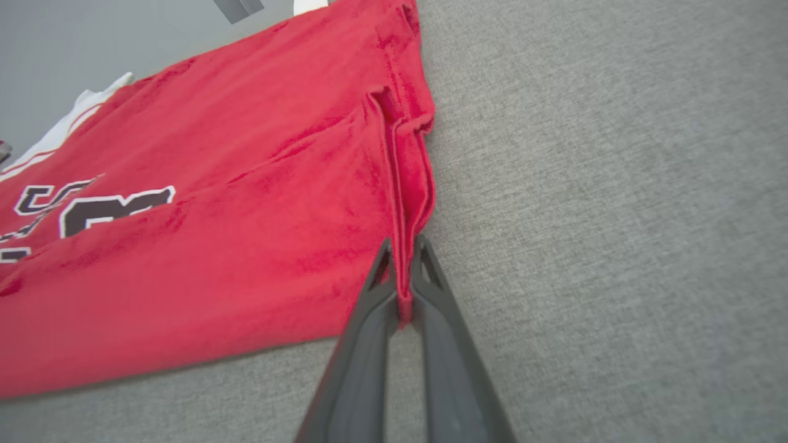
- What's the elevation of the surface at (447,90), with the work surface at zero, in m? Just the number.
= 0.000
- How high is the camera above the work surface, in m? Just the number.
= 0.109
